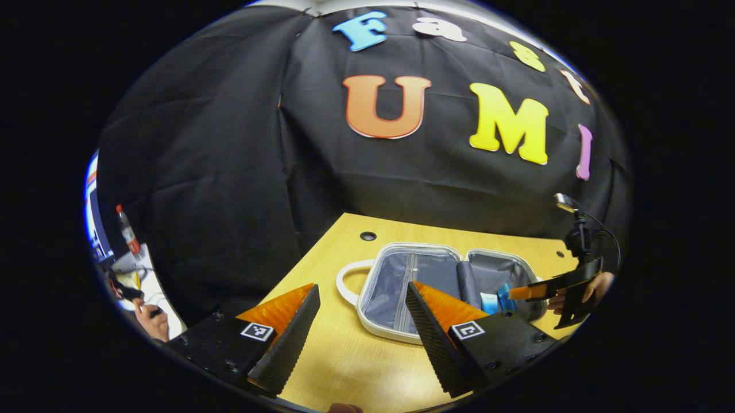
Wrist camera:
Question: What's the z-distance of point x=461, y=169 from the camera?
Options: 255.0cm | 153.3cm | 55.5cm | 92.2cm
Answer: 55.5cm

Question: distance camera point x=340, y=147
Options: 114.6cm | 63.4cm
Answer: 63.4cm

Question: Let me know the depth of point x=343, y=303.
Options: 115.6cm | 75.8cm | 49.7cm | 32.6cm
Answer: 32.6cm

